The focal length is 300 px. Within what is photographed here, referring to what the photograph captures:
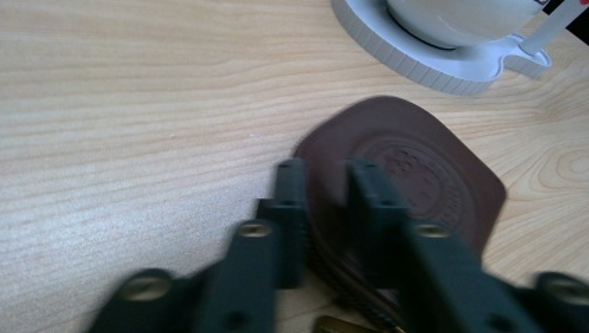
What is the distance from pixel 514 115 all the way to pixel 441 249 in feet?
0.84

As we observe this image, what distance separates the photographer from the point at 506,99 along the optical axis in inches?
10.60

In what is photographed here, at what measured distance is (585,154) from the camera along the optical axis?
256 millimetres

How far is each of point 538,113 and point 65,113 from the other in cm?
35.4

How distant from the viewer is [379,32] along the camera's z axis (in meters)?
0.23

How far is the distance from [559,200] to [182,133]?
0.800ft

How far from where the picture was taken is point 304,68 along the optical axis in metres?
0.20

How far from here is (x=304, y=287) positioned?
95mm

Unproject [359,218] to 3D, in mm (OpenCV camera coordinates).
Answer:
(19, 15, 88)

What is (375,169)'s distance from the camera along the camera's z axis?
0.323 feet

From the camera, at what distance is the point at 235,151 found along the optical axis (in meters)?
0.14

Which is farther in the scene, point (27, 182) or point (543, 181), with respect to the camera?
point (543, 181)

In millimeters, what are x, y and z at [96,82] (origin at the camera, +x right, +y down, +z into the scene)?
(-90, -38, 136)

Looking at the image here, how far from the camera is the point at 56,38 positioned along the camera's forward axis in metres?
0.14

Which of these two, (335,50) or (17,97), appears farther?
(335,50)

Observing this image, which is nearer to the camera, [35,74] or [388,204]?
[388,204]

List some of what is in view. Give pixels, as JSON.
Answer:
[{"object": "pouch", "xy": [417, 172]}]

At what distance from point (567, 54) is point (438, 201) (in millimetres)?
441
